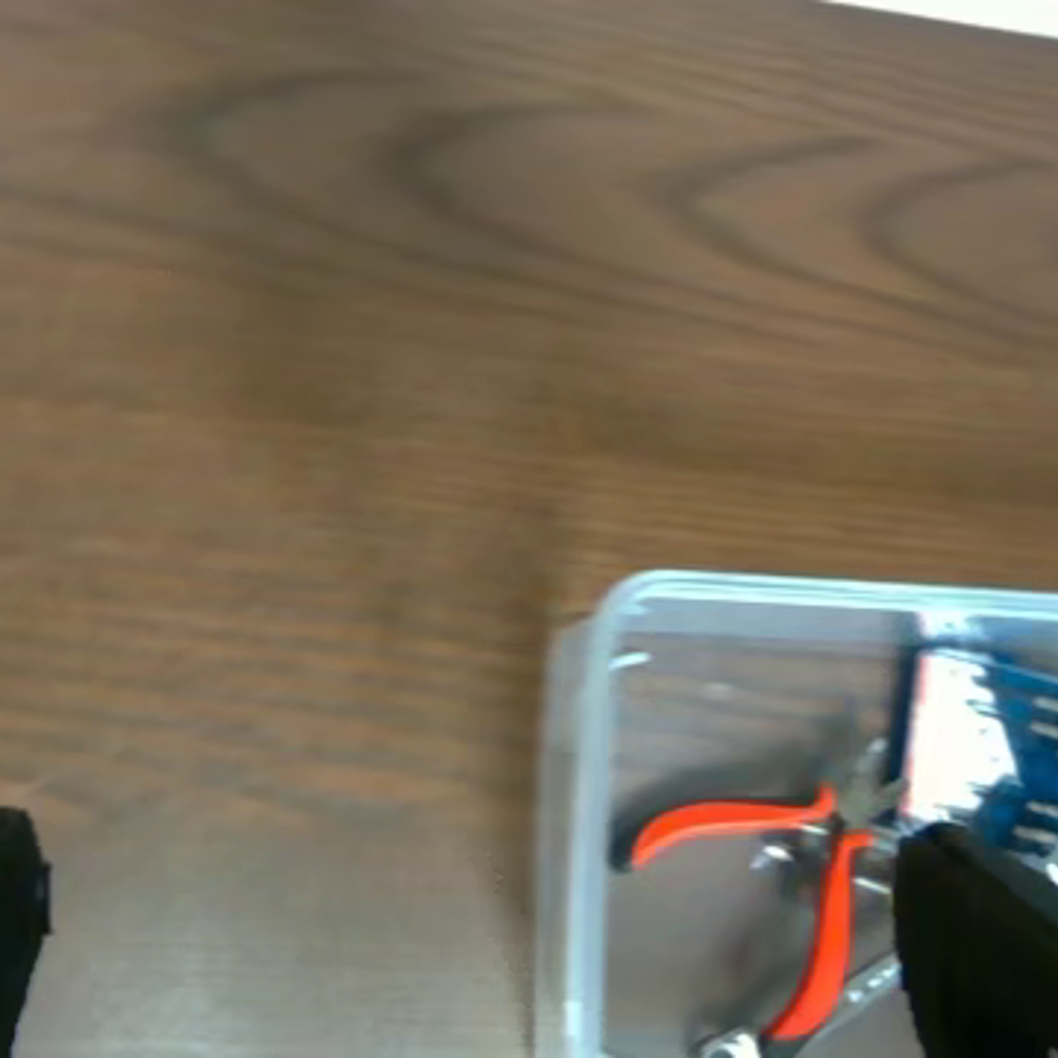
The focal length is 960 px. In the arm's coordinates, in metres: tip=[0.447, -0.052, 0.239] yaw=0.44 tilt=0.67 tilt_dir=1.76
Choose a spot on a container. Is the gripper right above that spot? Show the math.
Container: pixel (724, 680)
Spot straight below the gripper: (335, 760)
Gap right in the picture ≈ 0.143 m
Gap up in the picture ≈ 0.030 m
Picture right, in the arm's axes = (cos(yaw), sin(yaw)) = (cos(0.44), sin(0.44)) = (0.905, 0.426)
Picture up, in the arm's axes = (-sin(yaw), cos(yaw)) = (-0.426, 0.905)
Move = gap right × picture right + gap up × picture up = 0.143 × (0.905, 0.426) + 0.030 × (-0.426, 0.905) = (0.117, 0.088) m
New position = tip + move = (0.447, -0.052) + (0.117, 0.088) = (0.564, 0.036) m
Distance to move = √(0.117² + 0.088²) = 0.146 m
Lined up (within 0.02 m)? 0.146 ≥ 0.02, so no
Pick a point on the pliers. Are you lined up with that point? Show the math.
Pliers: pixel (850, 803)
Spot straight below the gripper: (335, 760)
Gap right in the picture ≈ 0.180 m
Gap up in the picture ≈ -0.014 m
Picture right, in the arm's axes = (cos(yaw), sin(yaw)) = (cos(0.44), sin(0.44)) = (0.905, 0.426)
Picture up, in the arm's axes = (-sin(yaw), cos(yaw)) = (-0.426, 0.905)
Move = gap right × picture right + gap up × picture up = 0.180 × (0.905, 0.426) + (-0.014) × (-0.426, 0.905) = (0.169, 0.064) m
New position = tip + move = (0.447, -0.052) + (0.169, 0.064) = (0.616, 0.012) m
Distance to move = √(0.169² + 0.064²) = 0.181 m
Lined up (within 0.02 m)? 0.181 ≥ 0.02, so no
